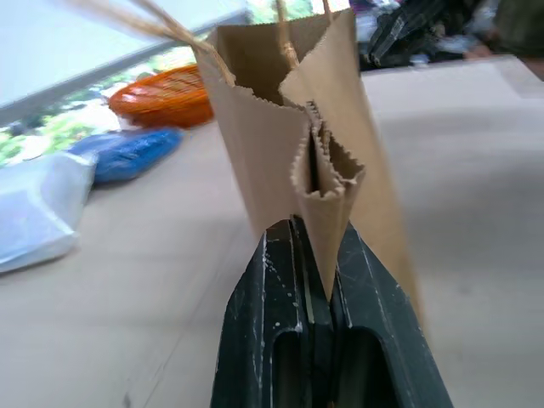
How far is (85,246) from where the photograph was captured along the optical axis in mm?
378

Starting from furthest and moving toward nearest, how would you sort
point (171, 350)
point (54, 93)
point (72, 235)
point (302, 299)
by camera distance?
point (54, 93) > point (72, 235) > point (171, 350) > point (302, 299)

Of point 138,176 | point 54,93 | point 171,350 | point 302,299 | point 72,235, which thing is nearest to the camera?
point 302,299

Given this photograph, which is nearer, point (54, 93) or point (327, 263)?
point (327, 263)

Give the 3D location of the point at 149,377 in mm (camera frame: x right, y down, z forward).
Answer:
(-84, 119, 226)

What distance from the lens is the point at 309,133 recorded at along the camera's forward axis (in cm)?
6.8

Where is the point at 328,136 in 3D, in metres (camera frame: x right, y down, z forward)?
(0.011, -0.014, 0.067)

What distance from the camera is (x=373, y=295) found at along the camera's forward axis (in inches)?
2.38

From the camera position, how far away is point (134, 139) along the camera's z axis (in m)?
0.497

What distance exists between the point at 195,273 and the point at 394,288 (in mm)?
262

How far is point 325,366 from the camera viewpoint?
0.200 feet

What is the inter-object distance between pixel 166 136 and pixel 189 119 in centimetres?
8.3

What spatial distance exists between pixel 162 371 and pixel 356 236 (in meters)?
0.210

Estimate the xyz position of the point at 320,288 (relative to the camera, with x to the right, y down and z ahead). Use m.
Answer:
(0.009, 0.016, 0.063)

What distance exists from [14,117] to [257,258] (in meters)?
0.737

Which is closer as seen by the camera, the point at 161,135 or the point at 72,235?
the point at 72,235

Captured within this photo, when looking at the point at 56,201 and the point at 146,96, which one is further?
the point at 146,96

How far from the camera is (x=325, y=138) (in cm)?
6.8

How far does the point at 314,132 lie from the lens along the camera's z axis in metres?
0.068

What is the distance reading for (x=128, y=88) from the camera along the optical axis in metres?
0.695

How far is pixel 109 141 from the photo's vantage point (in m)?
0.499

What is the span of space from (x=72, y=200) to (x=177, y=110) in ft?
0.752
